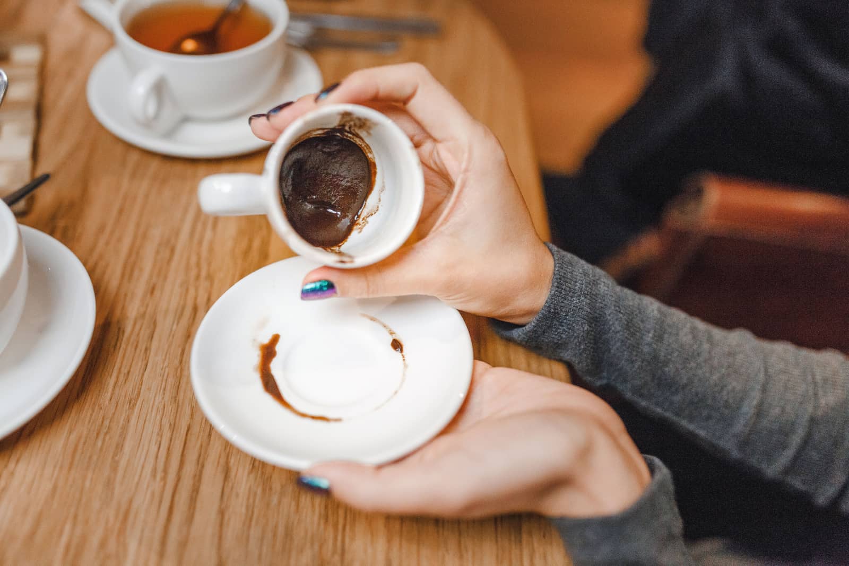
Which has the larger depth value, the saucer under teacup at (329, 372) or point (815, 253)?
point (815, 253)
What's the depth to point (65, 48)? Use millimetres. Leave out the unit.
433
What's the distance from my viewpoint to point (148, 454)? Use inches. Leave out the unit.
11.0
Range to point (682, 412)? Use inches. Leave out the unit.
13.7
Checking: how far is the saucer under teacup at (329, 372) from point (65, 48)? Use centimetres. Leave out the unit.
28.5
